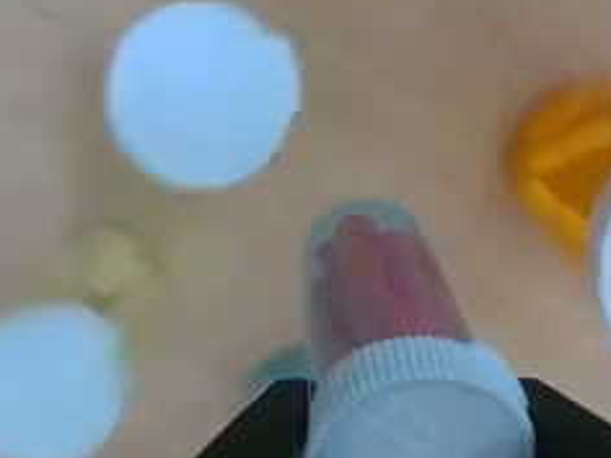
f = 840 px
Query: Jaw opening for the round white cap at (205, 71) in cm?
Result: About 2.7cm.
Query: Which one's further back, the small bottle at (423, 438) or the round white cap at (205, 71)?
Result: Probably the round white cap.
Query: Checking: how far is the round white cap at (205, 71) from the small bottle at (423, 438) in cm?
Result: Estimated: 6.0cm.
